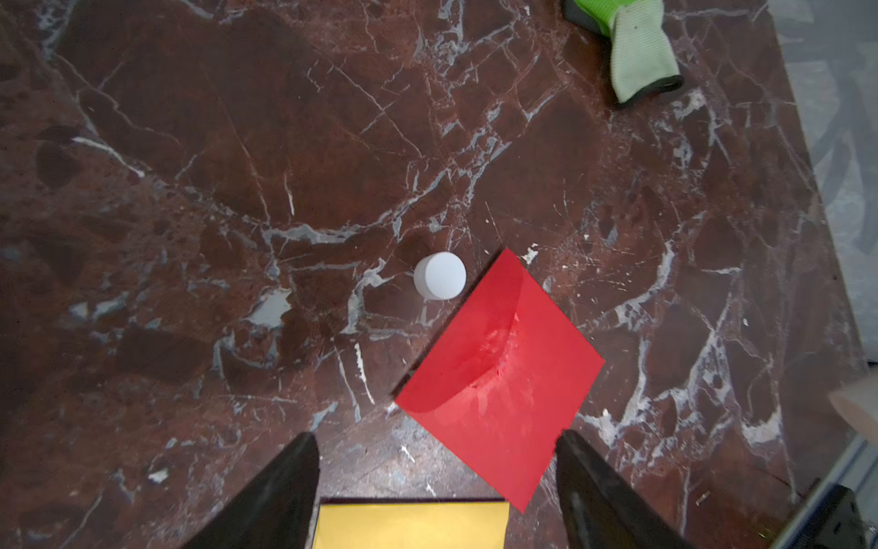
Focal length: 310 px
Q: Sweeping upward from the bottom border of the picture, would the red envelope at (495, 391) be reached after the white cap at (440, 271)?
A: yes
B: no
A: B
Q: Which of the red envelope at (495, 391) or the white cap at (440, 271) sits with a smaller gap to the image's lower border?
A: the white cap
B: the red envelope
A: B
